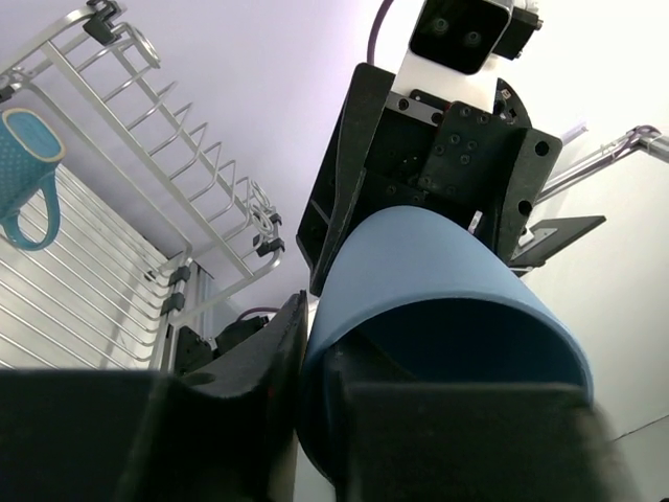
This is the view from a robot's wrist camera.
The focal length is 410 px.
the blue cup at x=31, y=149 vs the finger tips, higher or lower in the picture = higher
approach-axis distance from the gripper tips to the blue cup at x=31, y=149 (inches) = 8
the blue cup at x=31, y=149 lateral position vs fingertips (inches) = left 10
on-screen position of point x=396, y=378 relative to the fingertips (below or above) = below
